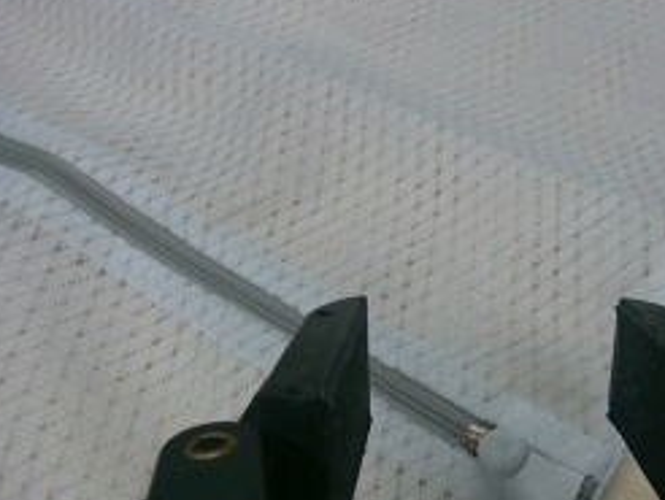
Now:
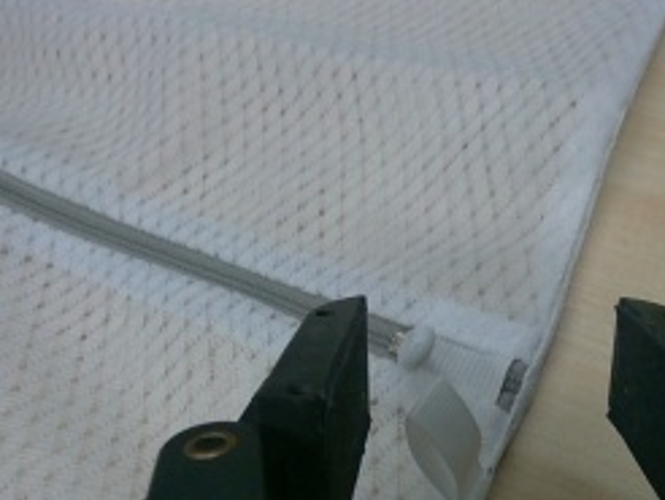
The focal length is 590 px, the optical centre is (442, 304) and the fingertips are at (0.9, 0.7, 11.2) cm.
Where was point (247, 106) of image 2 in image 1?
[344, 161]
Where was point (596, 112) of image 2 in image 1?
out of view
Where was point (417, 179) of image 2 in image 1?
[505, 271]
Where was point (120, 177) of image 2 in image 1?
[209, 207]
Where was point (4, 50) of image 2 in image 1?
[100, 47]
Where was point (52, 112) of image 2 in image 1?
[144, 123]
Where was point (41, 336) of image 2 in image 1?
[108, 358]
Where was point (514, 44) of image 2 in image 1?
[609, 154]
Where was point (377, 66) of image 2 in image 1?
[482, 151]
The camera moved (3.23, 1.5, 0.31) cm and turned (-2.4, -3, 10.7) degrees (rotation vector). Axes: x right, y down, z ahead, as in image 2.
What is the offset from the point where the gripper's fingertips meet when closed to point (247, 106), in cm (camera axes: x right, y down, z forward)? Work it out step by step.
Match in image 1: (344, 161)
Lens distortion: small
Corrected for the turn = (344, 161) rotated by (2.4, 3, -10.7) degrees = (347, 154)
Shift in x = 347 - 247 = 100 px
Pixels from centre = 347 - 442 = -95 px
Depth = (focal length × move right - pixels from centre × move ahead) / shift = (590 × 3.23 - (-95) × 0.31) / 100 = (1905.7 - (-29.45)) / 100 = 1935.15 / 100 = 19.4 cm
Right of the camera = (x - centre x) × depth / focal length = (247 - 442) × 19.4 / 590 = -6.4 cm
Down from the camera = (y - centre y) × depth / focal length = (106 - 304) × 19.4 / 590 = -6.5 cm
From the fingertips = (right, down, depth) - fingertips = (-6.4, -6.5, 19.4) - (0.9, 0.7, 11.2) = (-7.3, -7.2, 8.2) cm
Between the fingers? no
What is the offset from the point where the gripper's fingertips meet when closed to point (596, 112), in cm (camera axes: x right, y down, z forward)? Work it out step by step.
Match in image 1: out of view, so can't triangulate
Depth by eye ≈ 17.6 cm
Right of the camera = (x - centre x) × depth / focal length = (596 - 442) × 17.6 / 590 = 4.6 cm
Down from the camera = (y - centre y) × depth / focal length = (112 - 304) × 17.6 / 590 = -5.7 cm
From the fingertips = (right, down, depth) - fingertips = (4.6, -5.7, 17.6) - (0.9, 0.7, 11.2) = (3.7, -6.4, 6.4) cm
Between the fingers? no
